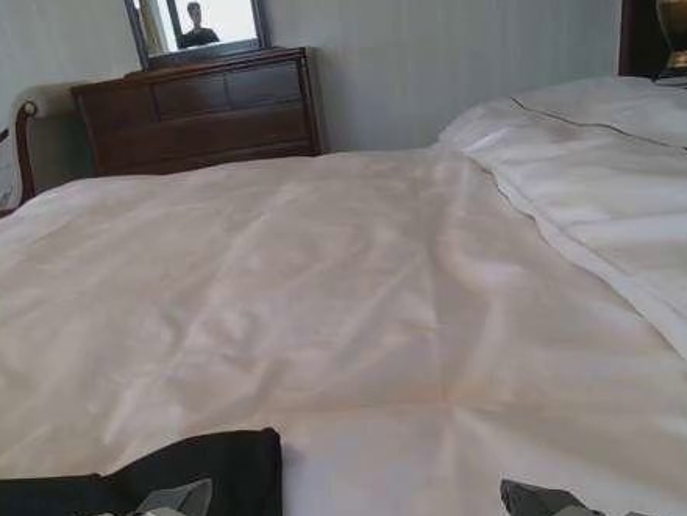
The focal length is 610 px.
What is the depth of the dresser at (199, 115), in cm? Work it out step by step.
True span ≈ 112.9 cm
Edge pixels: (87, 131), (313, 99)
Apparent span = √((313 - 87)² + (131 - 99)²) = 228 px
Distance from the camera = focal length · true span / apparent span = 610 · 112.9 / 228 = 302.1 cm
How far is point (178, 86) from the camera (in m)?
2.884
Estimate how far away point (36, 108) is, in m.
2.737
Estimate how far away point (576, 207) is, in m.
0.632
